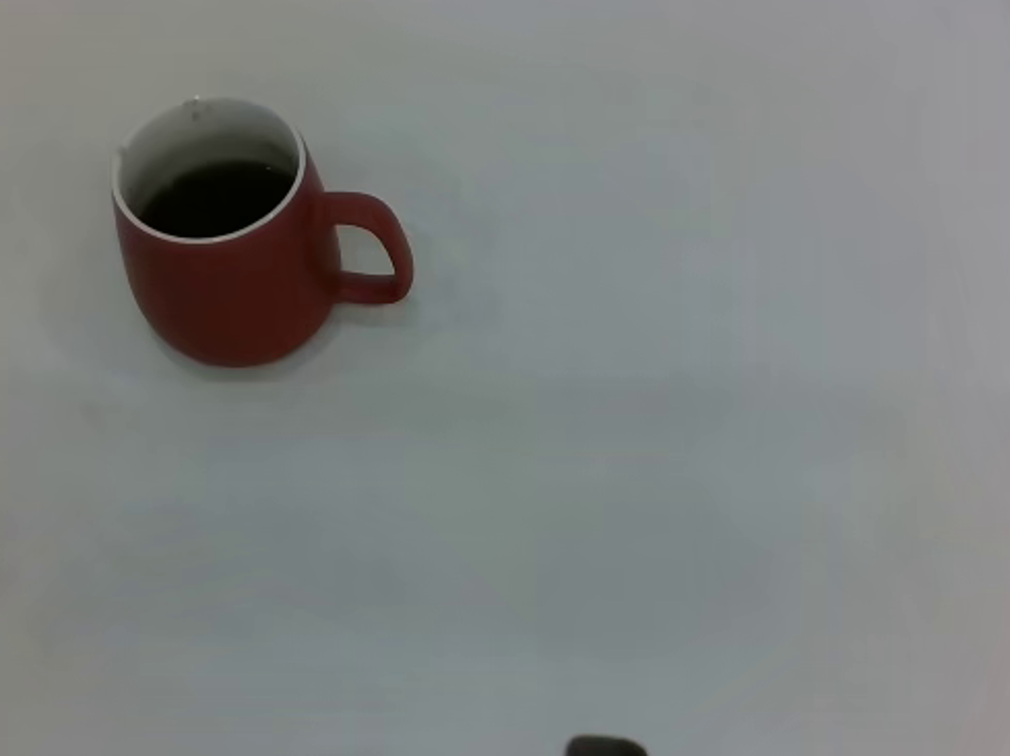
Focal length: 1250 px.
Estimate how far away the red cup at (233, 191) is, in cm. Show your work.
True span: about 11.3 cm
Endpoints: (190, 101), (305, 339)
Span in the image = sqrt((305 - 190)^2 + (339 - 101)^2) = 264 px
Depth = focal length * true span / span in the image = 1250 * 11.3 / 264 = 53.5 cm
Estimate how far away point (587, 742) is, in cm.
47.3
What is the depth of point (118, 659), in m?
0.495
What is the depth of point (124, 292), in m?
0.579
